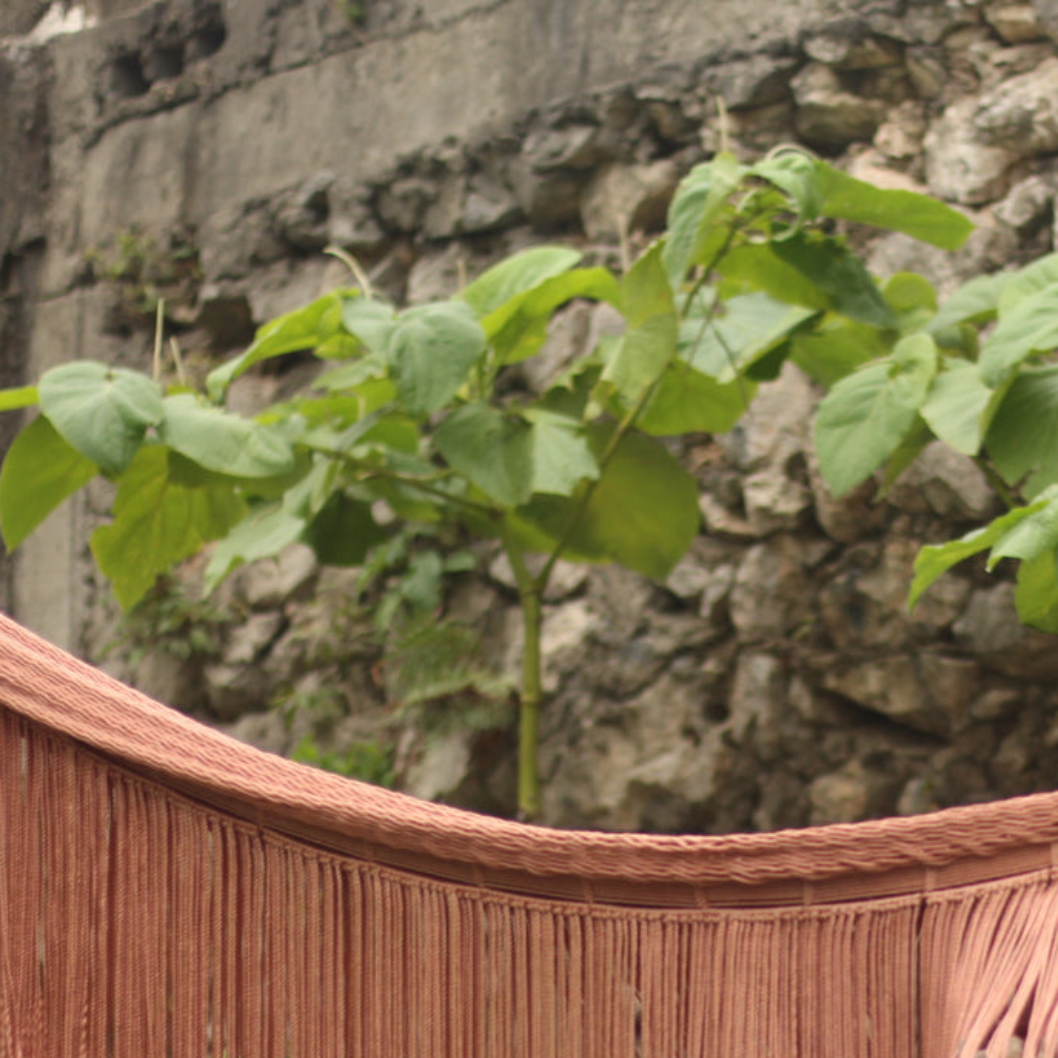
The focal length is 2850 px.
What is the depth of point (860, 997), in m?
1.908
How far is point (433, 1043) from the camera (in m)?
1.945
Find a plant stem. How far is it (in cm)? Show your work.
Position in the image: (529, 713)
Opposite edges: (527, 823), (533, 587)
Apparent span = sqrt((533 - 527)^2 + (823 - 587)^2) = 236 px
Real span: about 25.6 cm
Depth = focal length * real span / apparent span = 2850 * 25.6 / 236 = 309.2 cm
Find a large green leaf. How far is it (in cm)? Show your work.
Position in the image: (624, 513)
Opposite edges: (522, 533), (699, 493)
Apparent span = sqrt((699 - 522)^2 + (533 - 493)^2) = 181 px
Real span: about 19.1 cm
Depth = focal length * real span / apparent span = 2850 * 19.1 / 181 = 300.7 cm
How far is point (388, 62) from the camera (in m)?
3.412
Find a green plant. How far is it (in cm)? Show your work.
Position in the image: (472, 401)
Opposite edges: (8, 535), (961, 233)
Apparent span = sqrt((961 - 8)^2 + (535 - 233)^2) = 1000 px
Real span: about 99.8 cm
Depth = focal length * real span / apparent span = 2850 * 99.8 / 1000 = 284.4 cm
